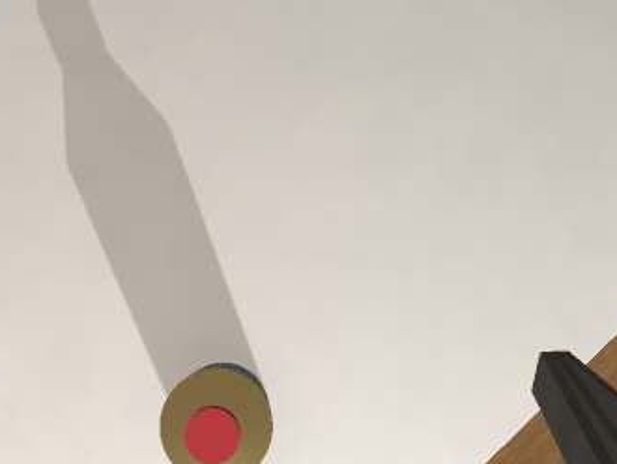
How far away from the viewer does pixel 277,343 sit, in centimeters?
56.3
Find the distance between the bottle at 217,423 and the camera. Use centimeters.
40.6
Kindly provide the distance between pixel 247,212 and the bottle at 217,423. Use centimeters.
20.6
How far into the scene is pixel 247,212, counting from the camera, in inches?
22.6
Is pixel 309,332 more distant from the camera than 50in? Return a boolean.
False
